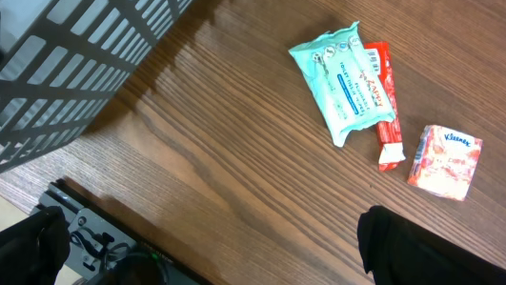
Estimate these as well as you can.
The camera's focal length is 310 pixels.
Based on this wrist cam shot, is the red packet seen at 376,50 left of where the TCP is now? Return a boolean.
false
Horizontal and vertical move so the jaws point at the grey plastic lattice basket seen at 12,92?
Translate 4.1 inches to the left and 0.5 inches up.
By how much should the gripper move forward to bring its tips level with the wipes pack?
The wipes pack is 10.0 inches ahead.
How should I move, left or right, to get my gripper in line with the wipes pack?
Right, as far as I can tell.
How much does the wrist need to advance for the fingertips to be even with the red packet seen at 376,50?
About 11.6 inches along the axis.
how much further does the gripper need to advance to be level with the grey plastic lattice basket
3.0 inches more.
